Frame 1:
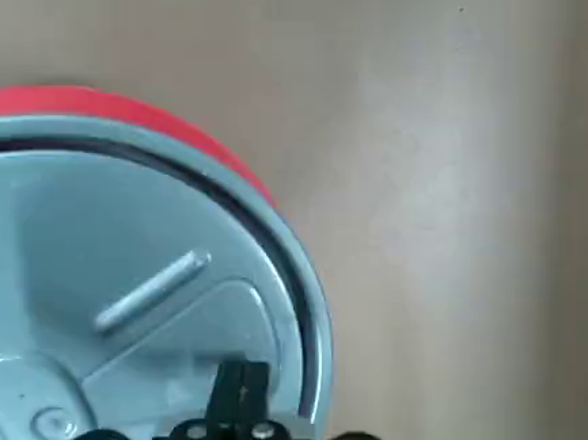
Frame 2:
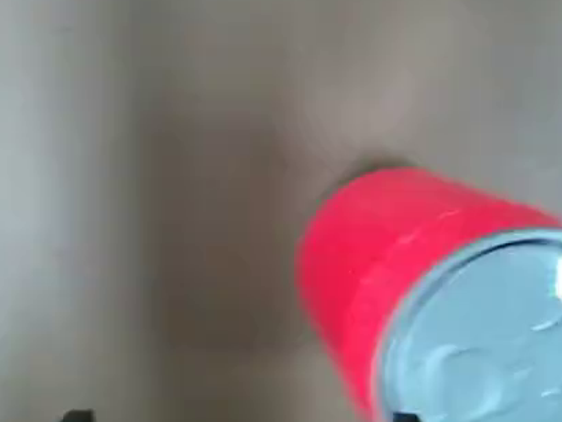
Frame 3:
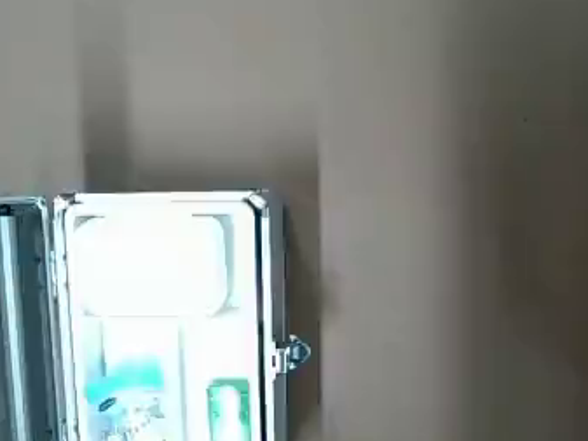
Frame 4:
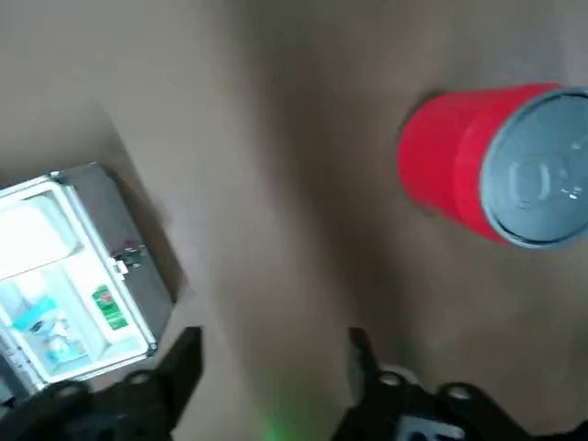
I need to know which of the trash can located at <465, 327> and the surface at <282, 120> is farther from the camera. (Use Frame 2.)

The surface at <282, 120>.

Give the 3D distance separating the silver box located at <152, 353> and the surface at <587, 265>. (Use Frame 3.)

38.5 centimeters.

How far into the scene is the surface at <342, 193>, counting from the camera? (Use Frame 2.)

47.8 centimeters.

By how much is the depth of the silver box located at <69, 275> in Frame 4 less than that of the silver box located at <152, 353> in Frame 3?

9.3 centimeters.

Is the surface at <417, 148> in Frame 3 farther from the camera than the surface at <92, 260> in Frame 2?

Yep.

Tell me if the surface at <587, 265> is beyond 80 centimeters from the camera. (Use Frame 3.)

Nope.

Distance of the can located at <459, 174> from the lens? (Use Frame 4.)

37.9 centimeters.

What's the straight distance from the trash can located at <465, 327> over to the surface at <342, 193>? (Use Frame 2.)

20.3 centimeters.

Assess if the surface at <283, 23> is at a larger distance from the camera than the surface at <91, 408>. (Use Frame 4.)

Yep.

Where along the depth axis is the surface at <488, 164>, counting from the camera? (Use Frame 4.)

35.0 centimeters.

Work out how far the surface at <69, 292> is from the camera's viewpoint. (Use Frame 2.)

46.6 centimeters.

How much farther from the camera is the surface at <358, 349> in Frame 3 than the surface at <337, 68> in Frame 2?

15.2 centimeters.

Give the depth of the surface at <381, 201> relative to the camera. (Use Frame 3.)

60.5 centimeters.

